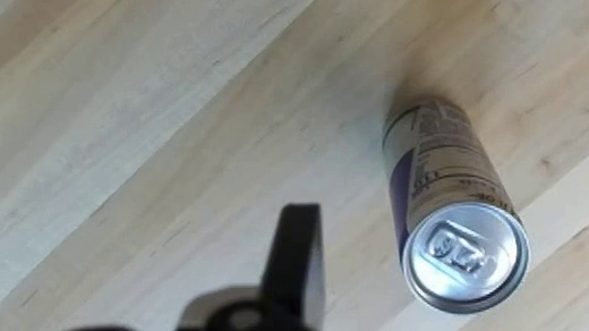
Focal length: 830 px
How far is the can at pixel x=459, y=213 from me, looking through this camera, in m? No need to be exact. 0.32 m
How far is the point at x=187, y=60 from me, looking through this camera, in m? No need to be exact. 0.44 m
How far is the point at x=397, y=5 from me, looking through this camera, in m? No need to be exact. 0.42 m
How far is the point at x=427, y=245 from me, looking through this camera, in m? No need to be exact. 0.33 m
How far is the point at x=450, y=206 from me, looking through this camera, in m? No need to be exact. 0.32 m
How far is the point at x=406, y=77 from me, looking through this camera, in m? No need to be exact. 0.44 m
